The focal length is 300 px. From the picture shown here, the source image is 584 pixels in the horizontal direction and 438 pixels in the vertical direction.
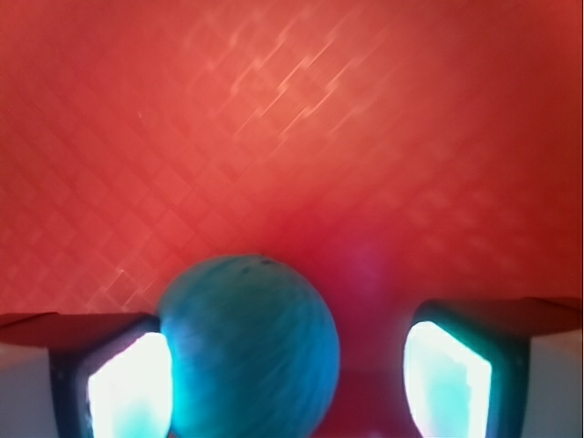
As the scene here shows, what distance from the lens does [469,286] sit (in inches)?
3.09

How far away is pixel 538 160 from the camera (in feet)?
0.235

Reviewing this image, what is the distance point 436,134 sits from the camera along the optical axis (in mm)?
76

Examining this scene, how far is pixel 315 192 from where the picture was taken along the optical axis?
0.081 meters

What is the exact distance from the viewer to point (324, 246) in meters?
0.083

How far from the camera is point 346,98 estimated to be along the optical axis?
77 mm

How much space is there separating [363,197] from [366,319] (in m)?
0.034

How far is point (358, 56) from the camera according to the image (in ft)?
0.244

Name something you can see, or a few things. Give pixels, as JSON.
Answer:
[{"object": "blue ball", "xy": [249, 348]}]

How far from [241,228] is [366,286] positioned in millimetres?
38

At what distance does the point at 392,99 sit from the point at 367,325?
61 mm

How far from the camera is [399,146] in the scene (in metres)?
0.078

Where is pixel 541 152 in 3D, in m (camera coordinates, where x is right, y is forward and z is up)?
(0.068, 0.071, 0.018)

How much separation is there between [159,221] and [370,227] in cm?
6.0

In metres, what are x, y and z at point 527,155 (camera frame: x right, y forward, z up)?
(0.064, 0.072, 0.017)
